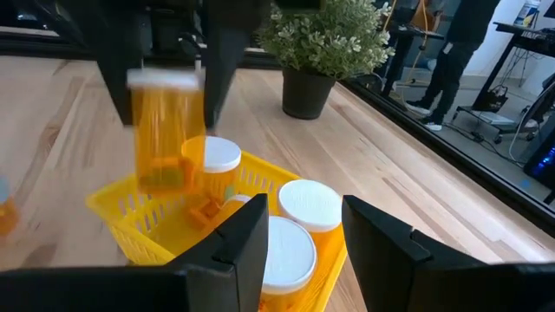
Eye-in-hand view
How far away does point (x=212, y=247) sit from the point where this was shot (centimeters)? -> 6.6
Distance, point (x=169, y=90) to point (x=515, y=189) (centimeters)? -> 41.1
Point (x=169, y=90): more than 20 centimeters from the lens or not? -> No.
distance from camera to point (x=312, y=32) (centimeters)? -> 35.1
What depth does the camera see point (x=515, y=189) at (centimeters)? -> 34.9
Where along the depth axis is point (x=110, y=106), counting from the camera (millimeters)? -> 384
